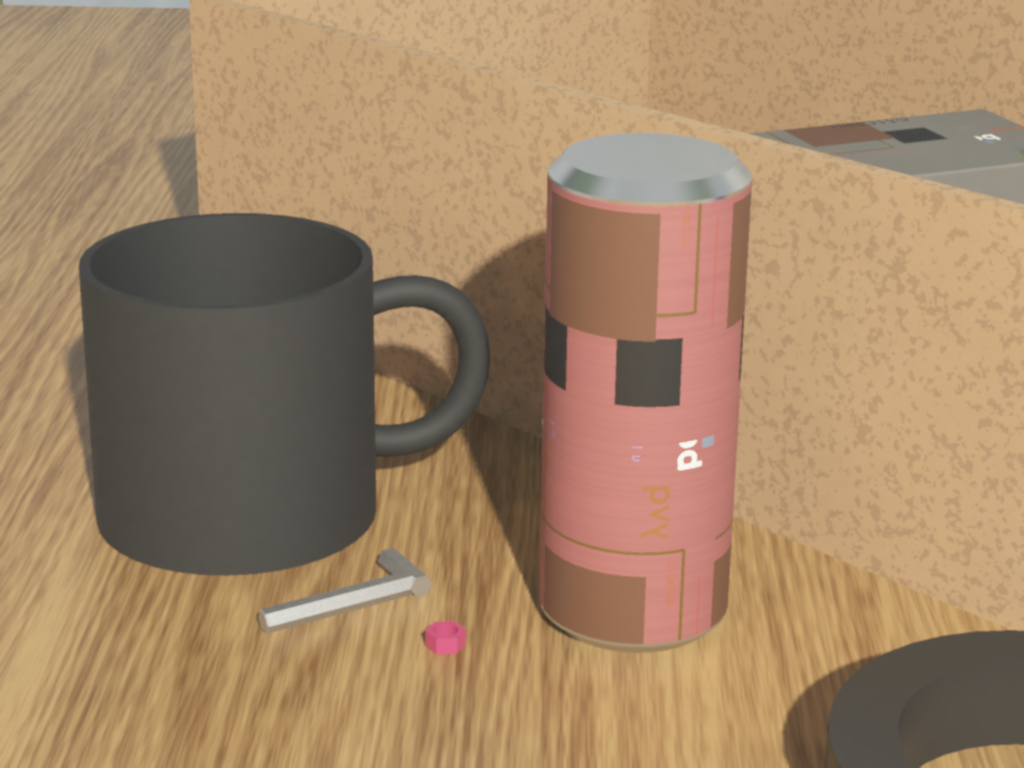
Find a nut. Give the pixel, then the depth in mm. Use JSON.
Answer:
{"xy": [445, 637], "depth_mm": 579}

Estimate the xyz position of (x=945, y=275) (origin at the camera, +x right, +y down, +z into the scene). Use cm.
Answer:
(11.8, -3.0, 58.1)

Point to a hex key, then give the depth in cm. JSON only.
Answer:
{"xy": [351, 595], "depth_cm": 60.0}

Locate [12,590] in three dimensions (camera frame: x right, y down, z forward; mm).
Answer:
(-143, 59, 611)

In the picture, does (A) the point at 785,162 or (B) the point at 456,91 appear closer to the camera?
(A) the point at 785,162

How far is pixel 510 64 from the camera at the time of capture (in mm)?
912

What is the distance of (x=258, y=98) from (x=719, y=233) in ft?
0.935

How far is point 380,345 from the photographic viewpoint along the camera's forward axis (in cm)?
76.3

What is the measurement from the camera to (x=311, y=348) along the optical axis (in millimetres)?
605

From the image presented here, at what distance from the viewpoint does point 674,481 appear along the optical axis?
55.9cm

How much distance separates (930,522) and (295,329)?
0.618 feet

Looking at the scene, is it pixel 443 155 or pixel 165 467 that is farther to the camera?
pixel 443 155

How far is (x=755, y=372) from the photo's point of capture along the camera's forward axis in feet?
2.097

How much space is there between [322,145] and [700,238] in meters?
0.253

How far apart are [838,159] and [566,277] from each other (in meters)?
0.101

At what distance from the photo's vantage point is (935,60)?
867 mm

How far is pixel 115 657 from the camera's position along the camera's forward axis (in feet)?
1.893

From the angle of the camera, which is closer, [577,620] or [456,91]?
[577,620]

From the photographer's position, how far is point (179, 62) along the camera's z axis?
3.881ft
